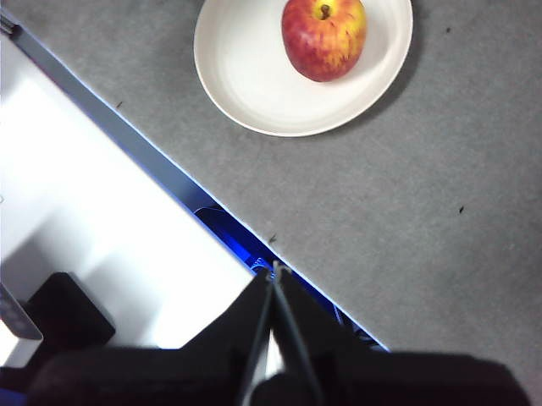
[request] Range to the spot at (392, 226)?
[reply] 33.1 centimeters.
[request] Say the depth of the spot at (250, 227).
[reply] 35.6 centimeters.
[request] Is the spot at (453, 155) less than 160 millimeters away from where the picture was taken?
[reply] No.
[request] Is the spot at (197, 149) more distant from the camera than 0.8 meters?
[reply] No.
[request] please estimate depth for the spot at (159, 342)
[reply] 35.8 centimeters.
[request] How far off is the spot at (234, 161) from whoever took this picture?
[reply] 37.0 centimeters.
